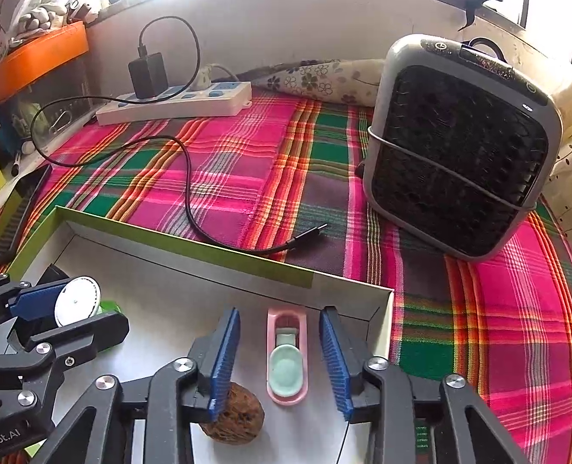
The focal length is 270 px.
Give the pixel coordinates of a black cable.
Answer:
(187, 197)

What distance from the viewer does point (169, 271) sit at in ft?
0.511

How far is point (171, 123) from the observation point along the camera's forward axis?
0.306 meters

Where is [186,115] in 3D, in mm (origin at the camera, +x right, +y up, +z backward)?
(-130, 158, -314)

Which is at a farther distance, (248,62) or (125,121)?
(248,62)

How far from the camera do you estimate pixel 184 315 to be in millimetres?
137

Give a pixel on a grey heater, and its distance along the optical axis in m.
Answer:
(461, 148), 0.118 m

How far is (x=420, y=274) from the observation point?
6.23 inches

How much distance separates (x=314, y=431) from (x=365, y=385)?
2.11 inches

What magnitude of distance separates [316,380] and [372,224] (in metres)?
0.115

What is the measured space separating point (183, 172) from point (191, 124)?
107 millimetres

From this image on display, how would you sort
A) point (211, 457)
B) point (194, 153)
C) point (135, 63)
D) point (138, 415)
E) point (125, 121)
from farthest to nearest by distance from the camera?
1. point (125, 121)
2. point (135, 63)
3. point (194, 153)
4. point (211, 457)
5. point (138, 415)

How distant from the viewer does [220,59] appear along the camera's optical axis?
367 millimetres

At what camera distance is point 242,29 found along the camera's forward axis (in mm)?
327

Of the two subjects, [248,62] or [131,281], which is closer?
[131,281]

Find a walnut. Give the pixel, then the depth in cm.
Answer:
(236, 420), 8.5 cm

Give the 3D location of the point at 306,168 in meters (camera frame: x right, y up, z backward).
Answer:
(0.018, 0.057, -0.232)

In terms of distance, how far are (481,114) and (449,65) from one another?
0.097 ft

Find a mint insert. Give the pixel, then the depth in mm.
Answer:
[286,355], 104 mm

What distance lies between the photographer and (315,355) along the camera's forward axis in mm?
124

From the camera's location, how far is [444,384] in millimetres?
63
